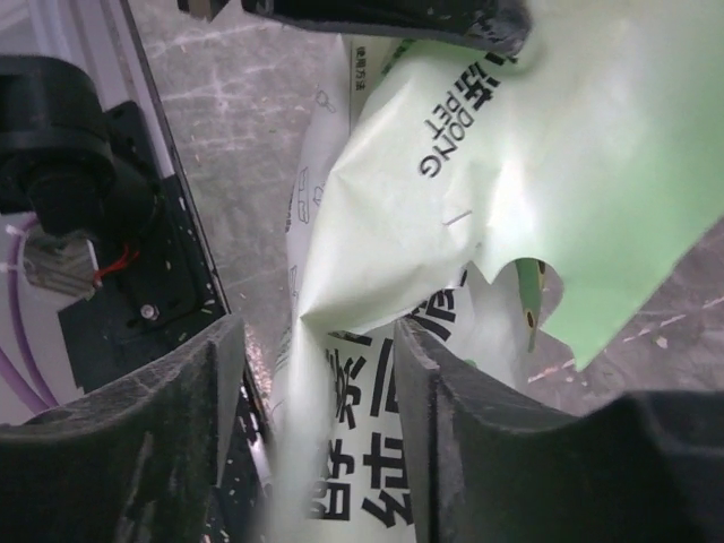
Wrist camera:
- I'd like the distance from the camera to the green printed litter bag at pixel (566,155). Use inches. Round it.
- The green printed litter bag at pixel (566,155) sits about 6 inches away.
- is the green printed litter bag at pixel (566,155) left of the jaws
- No.
